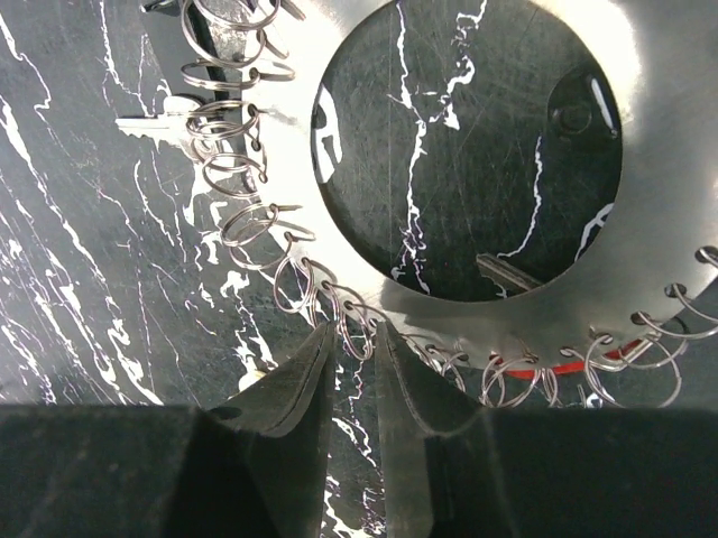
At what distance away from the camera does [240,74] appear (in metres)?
0.140

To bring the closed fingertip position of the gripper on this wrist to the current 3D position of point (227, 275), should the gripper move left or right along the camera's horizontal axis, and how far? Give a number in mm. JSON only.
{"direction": "left", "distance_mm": 58}

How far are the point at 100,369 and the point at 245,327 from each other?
7.32 inches

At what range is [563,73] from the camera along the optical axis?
101 millimetres

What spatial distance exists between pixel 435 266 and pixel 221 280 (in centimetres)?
10.5

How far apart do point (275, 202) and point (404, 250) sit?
0.049 metres

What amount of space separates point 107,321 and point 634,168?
0.956 feet

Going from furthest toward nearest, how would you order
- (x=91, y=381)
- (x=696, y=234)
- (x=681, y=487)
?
(x=91, y=381)
(x=696, y=234)
(x=681, y=487)

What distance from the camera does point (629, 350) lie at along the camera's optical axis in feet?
0.408

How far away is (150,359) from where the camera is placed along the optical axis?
278mm

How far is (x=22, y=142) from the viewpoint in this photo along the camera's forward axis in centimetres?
21.6

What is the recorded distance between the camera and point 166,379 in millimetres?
284

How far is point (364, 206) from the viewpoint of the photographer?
0.477 feet

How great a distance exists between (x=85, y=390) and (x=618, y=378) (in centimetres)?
39.5

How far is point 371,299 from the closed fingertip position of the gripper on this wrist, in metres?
0.015

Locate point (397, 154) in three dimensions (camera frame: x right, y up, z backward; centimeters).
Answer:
(1.1, 3.5, -13.0)

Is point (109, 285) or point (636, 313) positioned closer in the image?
point (636, 313)

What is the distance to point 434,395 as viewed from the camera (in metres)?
0.084

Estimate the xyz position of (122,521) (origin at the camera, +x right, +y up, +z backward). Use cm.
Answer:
(-1.5, -1.6, -2.8)

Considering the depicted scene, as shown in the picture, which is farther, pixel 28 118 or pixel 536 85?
pixel 28 118

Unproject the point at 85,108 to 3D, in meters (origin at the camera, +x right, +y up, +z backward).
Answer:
(-0.114, 0.069, -0.182)

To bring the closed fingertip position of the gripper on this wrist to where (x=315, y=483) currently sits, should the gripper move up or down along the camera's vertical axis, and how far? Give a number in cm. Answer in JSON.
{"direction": "down", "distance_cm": 2.7}

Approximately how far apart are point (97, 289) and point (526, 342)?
24.4cm

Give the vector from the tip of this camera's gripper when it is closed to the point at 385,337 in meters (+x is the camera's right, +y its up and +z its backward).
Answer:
(0.009, 0.001, 0.022)

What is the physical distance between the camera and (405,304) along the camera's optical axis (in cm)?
15.2

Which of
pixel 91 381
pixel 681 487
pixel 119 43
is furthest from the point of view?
pixel 91 381

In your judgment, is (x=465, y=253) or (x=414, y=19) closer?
(x=414, y=19)
